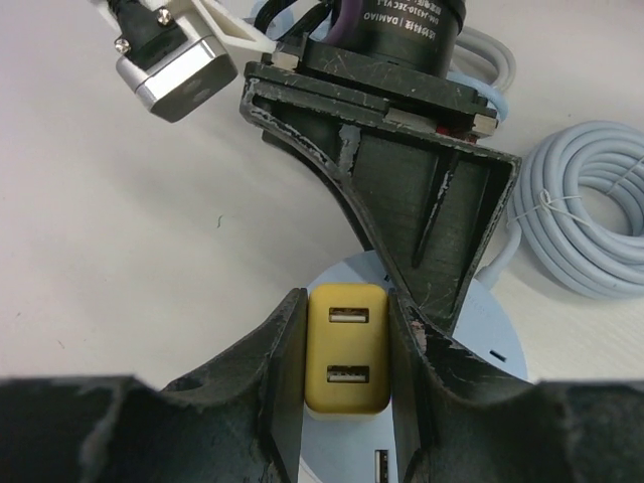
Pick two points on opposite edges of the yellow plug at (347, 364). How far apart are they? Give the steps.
True span ≈ 3.8 cm
Endpoints: (347, 284), (347, 414)
Span in pixels = 414 − 284 = 130 px
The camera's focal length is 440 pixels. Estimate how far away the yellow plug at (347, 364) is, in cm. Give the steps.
Depth = focal length × true span / span in pixels = 440 × 3.8 / 130 = 12.9 cm
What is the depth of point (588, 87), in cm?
32.4
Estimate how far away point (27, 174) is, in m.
0.32
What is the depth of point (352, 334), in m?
0.13
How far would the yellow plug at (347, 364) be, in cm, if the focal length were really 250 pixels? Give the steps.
Depth = focal length × true span / span in pixels = 250 × 3.8 / 130 = 7.3 cm
